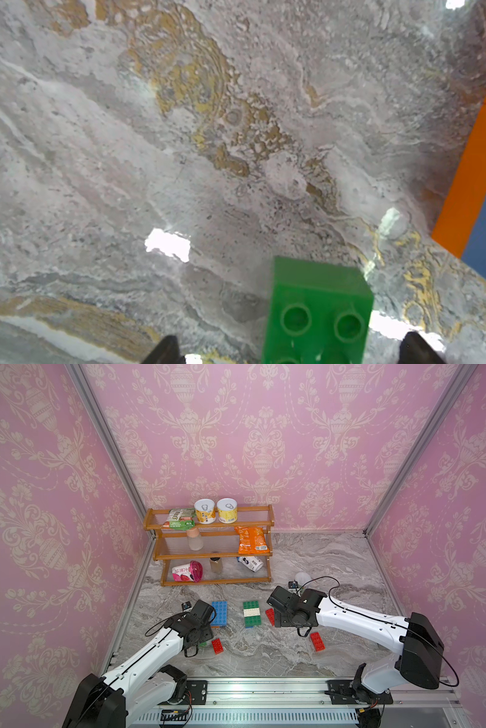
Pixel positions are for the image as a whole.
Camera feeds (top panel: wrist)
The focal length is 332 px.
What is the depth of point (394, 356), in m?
0.13
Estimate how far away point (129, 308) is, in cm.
11.7
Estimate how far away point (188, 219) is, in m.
0.12
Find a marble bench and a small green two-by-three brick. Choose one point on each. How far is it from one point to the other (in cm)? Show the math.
Marble bench: at (55, 75), depth ≈ 10.7 cm
Small green two-by-three brick: at (315, 305), depth ≈ 10.0 cm
Difference across the image ≈ 10.7 cm
Depth difference = 10.7 − 10.0 = 0.7 cm
Total distance = √(difference across the image² + depth difference²) = √(10.7² + 0.7²) = 10.7 cm
